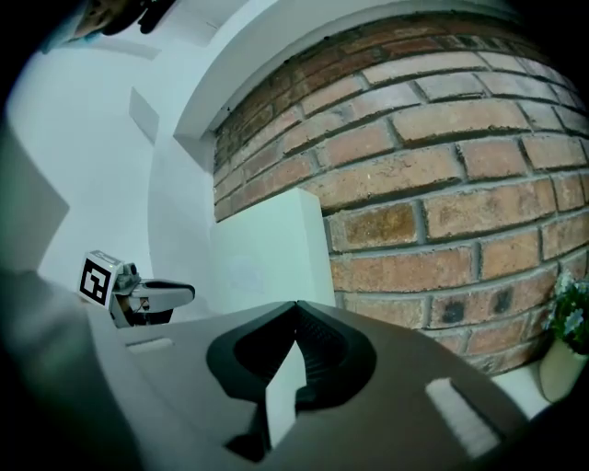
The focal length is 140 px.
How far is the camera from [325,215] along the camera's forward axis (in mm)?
195

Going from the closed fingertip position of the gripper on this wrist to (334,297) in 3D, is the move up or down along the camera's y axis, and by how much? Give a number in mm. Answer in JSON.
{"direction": "down", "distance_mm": 41}

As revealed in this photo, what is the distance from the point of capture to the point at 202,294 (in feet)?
1.11

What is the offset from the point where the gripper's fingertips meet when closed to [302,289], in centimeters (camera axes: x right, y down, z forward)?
(1.3, 0.9, 4.1)

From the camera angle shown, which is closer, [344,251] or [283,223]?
[283,223]

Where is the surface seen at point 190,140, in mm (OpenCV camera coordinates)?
(-361, -319, 354)

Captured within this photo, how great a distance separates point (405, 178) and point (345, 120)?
12.2cm

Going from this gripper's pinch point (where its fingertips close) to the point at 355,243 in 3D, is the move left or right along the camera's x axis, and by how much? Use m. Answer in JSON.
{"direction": "right", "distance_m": 0.084}

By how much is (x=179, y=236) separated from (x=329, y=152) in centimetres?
41.9

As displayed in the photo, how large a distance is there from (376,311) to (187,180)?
0.55 metres

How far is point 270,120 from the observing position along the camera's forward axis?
25.2 centimetres

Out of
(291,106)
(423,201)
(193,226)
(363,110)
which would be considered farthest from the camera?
(193,226)

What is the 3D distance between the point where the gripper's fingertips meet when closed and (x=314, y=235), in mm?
81

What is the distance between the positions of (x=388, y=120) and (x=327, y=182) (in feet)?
0.40

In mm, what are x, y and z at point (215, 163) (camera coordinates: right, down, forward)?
(-272, -236, 401)

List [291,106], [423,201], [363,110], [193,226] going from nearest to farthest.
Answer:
[423,201] → [363,110] → [291,106] → [193,226]

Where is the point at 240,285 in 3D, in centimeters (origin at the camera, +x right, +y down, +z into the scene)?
(-9.4, 8.8, 21.6)

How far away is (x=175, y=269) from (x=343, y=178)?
1.456ft

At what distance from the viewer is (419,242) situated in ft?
0.42

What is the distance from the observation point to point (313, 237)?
0.16 metres

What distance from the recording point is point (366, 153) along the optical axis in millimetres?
156

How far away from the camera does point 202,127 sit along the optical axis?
1.082 feet

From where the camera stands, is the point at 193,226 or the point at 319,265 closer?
the point at 319,265

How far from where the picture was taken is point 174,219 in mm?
315

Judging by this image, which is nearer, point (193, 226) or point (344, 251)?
point (344, 251)

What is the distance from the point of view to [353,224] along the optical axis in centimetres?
17.3
